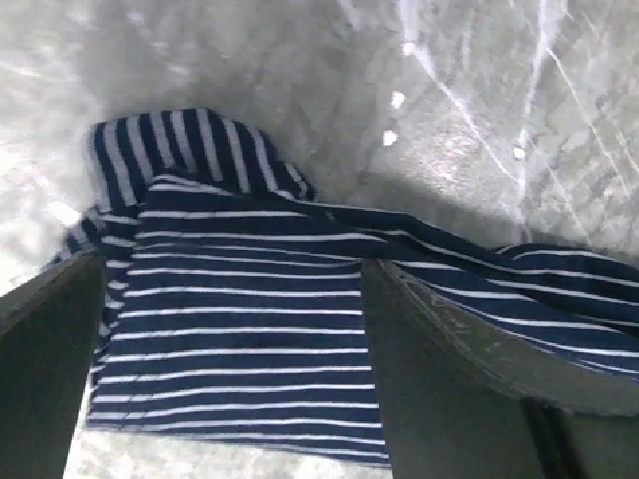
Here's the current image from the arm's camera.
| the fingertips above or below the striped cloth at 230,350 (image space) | above |
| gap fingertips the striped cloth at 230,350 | 4.2 cm |
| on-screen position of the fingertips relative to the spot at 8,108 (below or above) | below |
